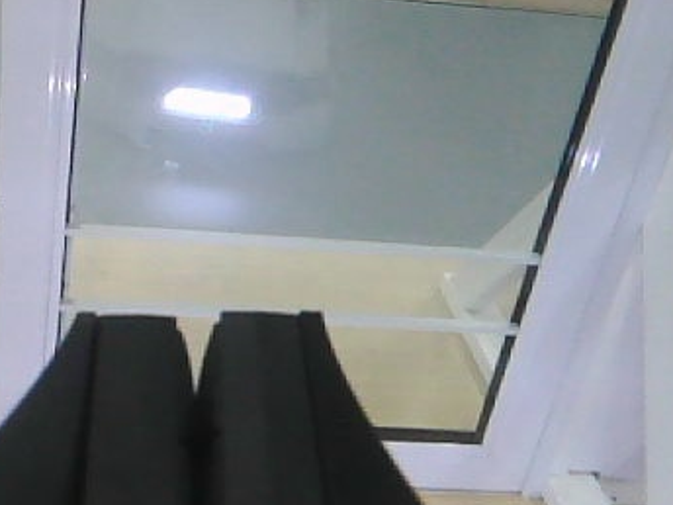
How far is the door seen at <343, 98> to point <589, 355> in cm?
Around 49.0 centimeters.
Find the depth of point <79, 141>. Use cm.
101.4 centimeters.
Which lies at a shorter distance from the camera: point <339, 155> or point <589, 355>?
The nearer one is point <339, 155>.
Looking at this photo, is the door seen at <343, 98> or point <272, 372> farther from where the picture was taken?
Looks like the door seen at <343, 98>.
